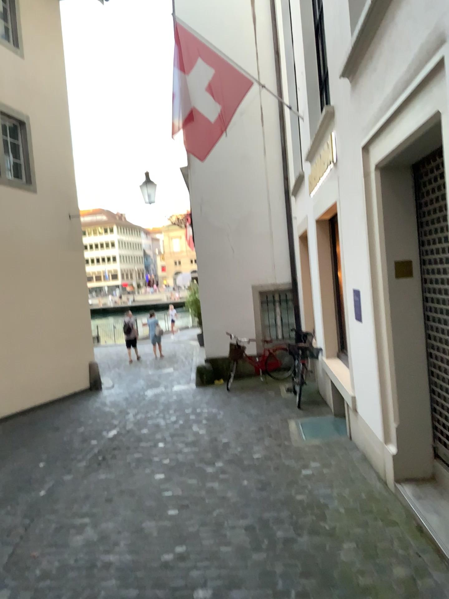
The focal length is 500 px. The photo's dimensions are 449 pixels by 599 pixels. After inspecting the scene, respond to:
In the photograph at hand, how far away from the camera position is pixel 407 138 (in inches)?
114

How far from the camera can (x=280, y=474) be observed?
4.42m

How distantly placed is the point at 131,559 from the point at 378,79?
11.1ft

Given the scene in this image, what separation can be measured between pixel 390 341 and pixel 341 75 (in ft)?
6.99

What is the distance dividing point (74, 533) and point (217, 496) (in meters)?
1.10

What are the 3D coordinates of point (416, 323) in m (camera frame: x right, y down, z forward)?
(1.38, 0.21, 3.58)

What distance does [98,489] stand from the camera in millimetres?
4289

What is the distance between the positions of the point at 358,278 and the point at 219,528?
2135 mm

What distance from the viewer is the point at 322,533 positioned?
323 centimetres

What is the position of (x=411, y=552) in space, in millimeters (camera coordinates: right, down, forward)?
(1064, 1466, 2836)

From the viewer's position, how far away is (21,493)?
4305 mm

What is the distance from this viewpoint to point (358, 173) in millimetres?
3719

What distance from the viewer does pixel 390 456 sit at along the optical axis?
12.2 feet

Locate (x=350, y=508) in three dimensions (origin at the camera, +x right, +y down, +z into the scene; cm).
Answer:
(91, 154, 360)

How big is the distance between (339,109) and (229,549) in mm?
3552

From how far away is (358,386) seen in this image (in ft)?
13.9

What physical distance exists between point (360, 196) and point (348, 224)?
20.2 inches

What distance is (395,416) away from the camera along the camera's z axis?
3750 mm
